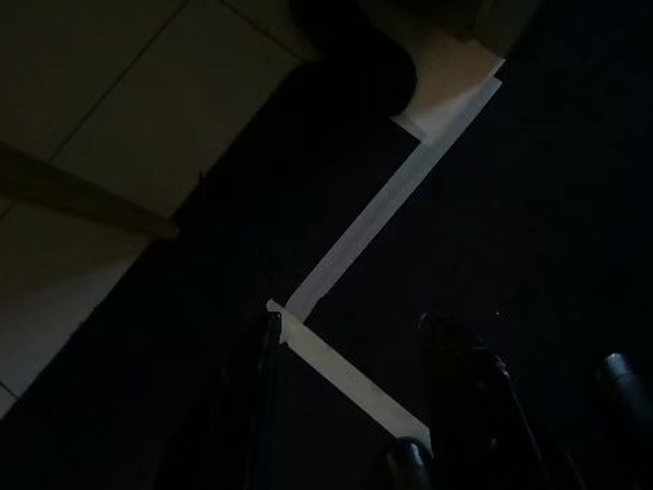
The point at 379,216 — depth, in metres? 0.701
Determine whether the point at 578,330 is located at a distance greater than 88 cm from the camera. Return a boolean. false
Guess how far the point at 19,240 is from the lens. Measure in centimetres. 72.5
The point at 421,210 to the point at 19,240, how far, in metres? 0.523
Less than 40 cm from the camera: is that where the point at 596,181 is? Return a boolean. false
